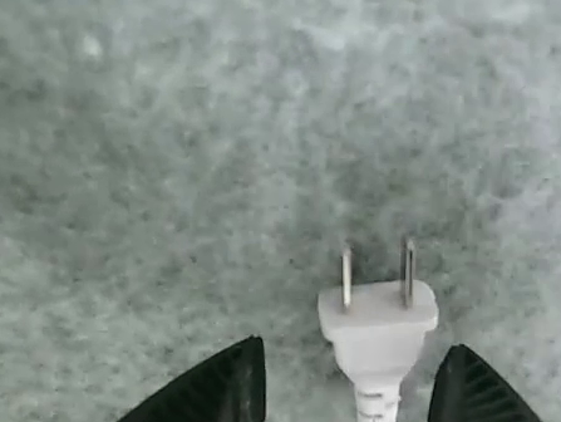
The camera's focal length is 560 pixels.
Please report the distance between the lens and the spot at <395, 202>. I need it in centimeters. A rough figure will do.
12 centimeters
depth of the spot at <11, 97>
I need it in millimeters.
103 millimeters
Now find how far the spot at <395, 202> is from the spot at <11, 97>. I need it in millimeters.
76 millimeters
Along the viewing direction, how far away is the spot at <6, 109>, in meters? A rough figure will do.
0.10 meters
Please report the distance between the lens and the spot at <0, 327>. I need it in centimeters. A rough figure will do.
13 centimeters
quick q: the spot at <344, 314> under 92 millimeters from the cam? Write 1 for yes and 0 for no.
0
